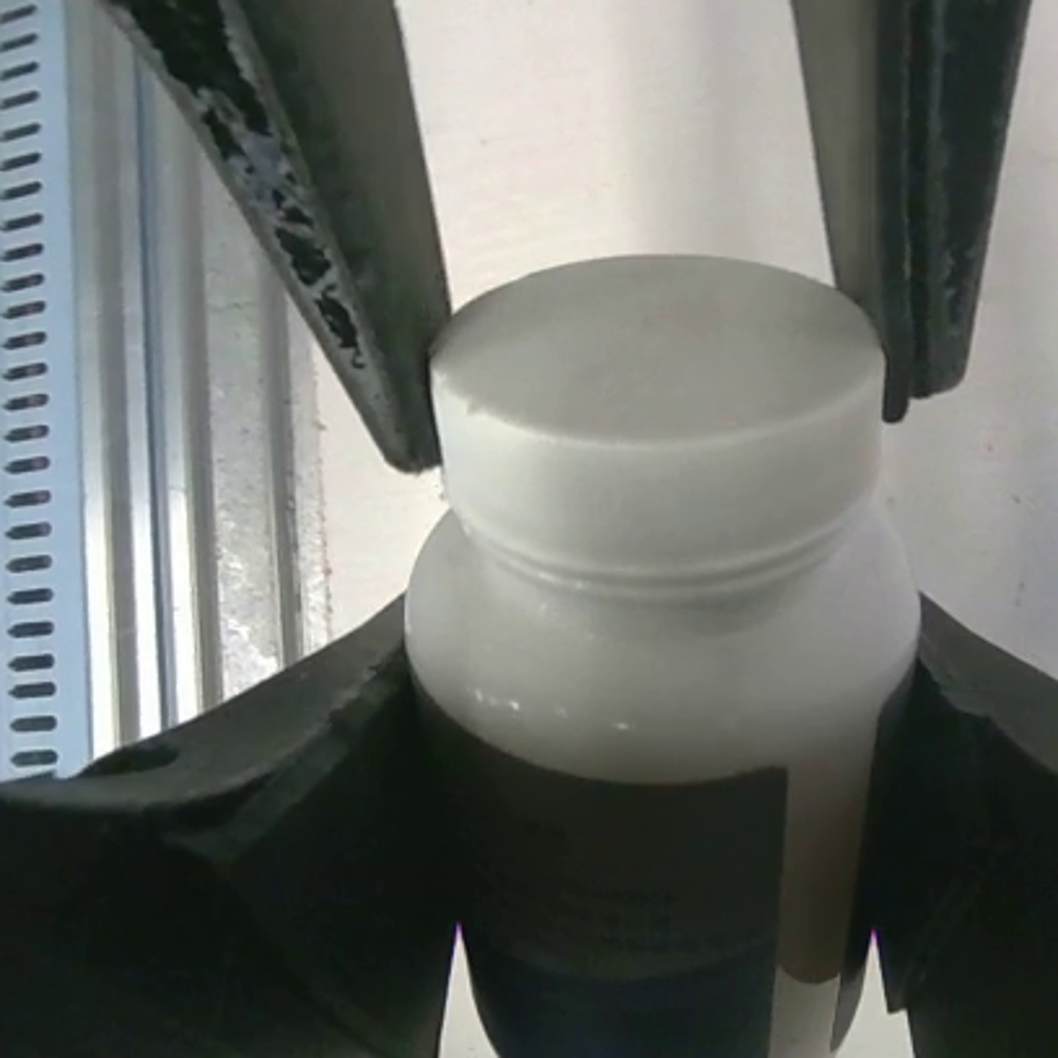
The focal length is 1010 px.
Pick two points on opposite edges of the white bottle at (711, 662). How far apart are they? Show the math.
Real span ≈ 4.6 cm
Edges: (413, 662), (911, 662)
Span in pixels = 911 - 413 = 498 px
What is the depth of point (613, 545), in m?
0.08
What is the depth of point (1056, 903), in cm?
6.5
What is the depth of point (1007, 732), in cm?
7.5
